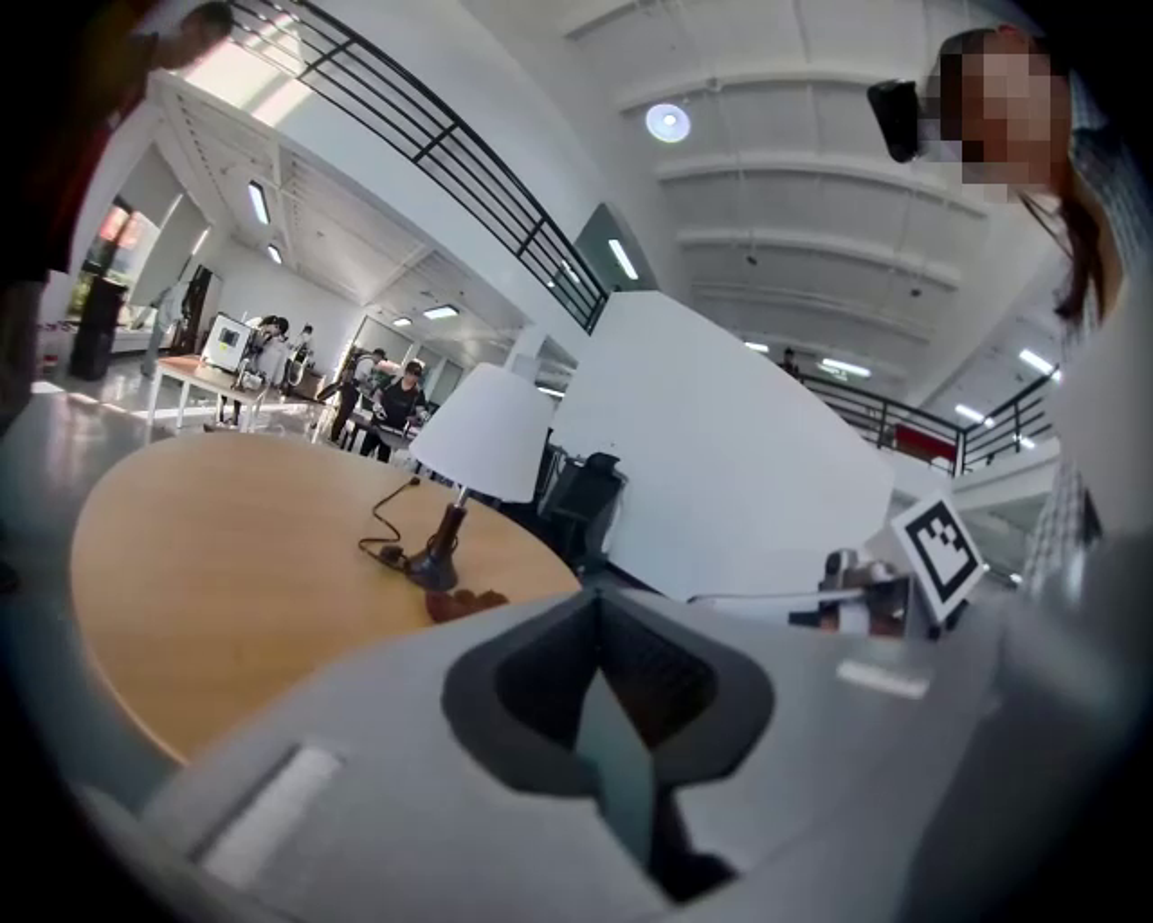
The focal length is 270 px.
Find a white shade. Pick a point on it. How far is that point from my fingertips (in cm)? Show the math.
Where the fingertips would meet: pixel (603, 584), depth ≈ 11.0 cm
White shade: pixel (487, 437), depth ≈ 34.7 cm
Forward = object depth − fingertip depth = 34.7 − 11.0 = 23.7 cm
Right of the fingertips ≈ -13.8 cm
Down from the fingertips ≈ -8.4 cm
Straight-line distance = √(forward² + right² + down²) = √(23.7² + (-13.8)² + (-8.4)²) = 28.7 cm
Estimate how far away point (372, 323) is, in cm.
451.5
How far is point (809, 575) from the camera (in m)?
1.765
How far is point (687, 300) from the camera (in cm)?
506.7
